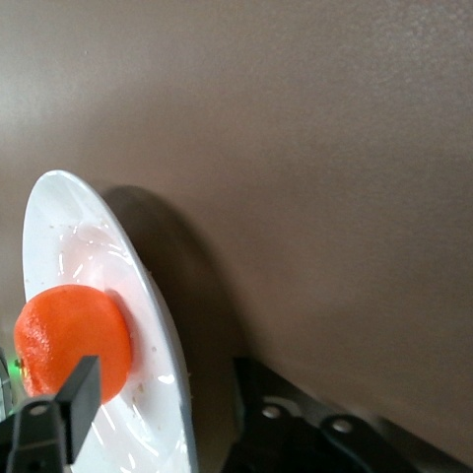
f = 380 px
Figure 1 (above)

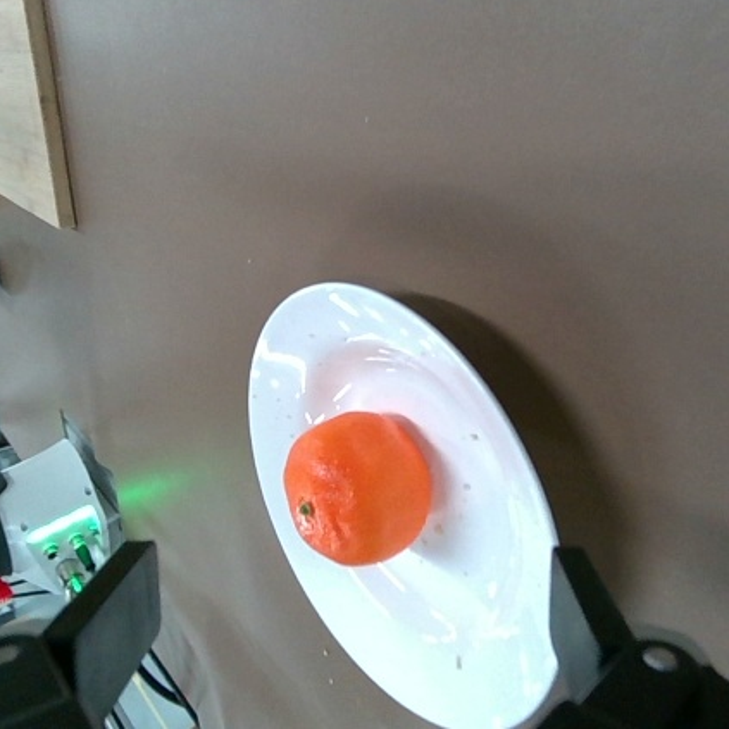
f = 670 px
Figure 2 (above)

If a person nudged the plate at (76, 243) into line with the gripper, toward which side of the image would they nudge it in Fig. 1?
right
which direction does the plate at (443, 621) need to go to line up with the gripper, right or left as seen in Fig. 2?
left
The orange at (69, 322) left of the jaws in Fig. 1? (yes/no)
yes
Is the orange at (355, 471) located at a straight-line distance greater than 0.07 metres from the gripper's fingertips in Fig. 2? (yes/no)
yes
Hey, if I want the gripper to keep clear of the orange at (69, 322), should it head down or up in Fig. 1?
down
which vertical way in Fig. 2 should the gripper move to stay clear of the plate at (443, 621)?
up
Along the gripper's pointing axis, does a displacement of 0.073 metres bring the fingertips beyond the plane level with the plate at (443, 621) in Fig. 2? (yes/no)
no
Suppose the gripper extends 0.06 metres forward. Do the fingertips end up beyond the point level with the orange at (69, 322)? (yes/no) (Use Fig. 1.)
yes
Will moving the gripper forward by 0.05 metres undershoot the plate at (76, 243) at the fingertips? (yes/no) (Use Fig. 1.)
yes
